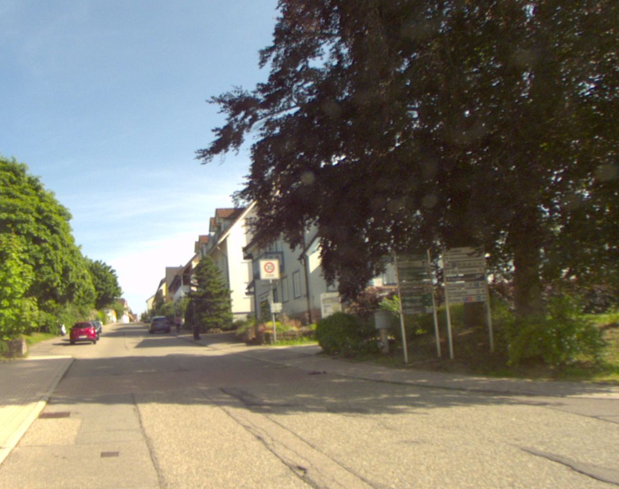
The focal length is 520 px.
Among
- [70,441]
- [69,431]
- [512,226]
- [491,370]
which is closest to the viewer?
[70,441]

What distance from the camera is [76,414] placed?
27.1 ft

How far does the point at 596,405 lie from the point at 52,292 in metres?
31.8

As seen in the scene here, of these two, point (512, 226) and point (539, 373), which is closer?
point (512, 226)

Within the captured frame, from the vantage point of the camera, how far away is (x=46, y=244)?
3121 cm

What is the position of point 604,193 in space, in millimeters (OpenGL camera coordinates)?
(5118, 782, -11705)

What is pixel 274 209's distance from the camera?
63.4 feet

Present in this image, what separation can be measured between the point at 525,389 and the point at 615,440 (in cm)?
402

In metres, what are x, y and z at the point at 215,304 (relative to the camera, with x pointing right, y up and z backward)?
(-7.70, -4.72, -41.58)

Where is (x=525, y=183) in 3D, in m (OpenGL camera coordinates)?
(3.52, 0.94, -10.77)

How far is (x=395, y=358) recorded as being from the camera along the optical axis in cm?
1485

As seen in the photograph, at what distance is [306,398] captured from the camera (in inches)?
395

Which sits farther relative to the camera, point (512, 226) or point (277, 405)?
point (512, 226)

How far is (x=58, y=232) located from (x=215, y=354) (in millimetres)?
14069

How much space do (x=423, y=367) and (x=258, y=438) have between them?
24.5 feet

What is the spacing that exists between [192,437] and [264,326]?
687 inches

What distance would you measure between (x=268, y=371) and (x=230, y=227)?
97.8ft

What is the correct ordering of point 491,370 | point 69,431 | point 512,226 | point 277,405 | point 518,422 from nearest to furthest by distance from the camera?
point 69,431, point 518,422, point 277,405, point 512,226, point 491,370

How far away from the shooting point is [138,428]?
724 cm

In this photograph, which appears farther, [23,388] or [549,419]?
[23,388]

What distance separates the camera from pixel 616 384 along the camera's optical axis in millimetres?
11526

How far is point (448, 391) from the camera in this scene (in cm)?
1104

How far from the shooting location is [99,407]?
894 centimetres
